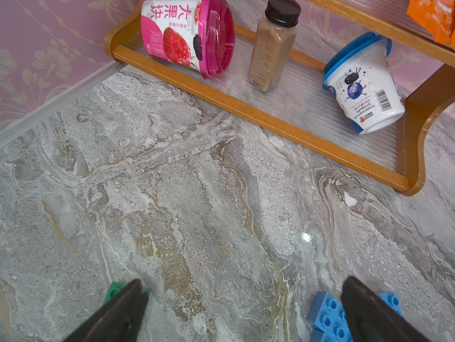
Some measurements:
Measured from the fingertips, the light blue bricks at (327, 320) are 15.8 centimetres away.
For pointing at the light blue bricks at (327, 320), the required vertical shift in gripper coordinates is down.
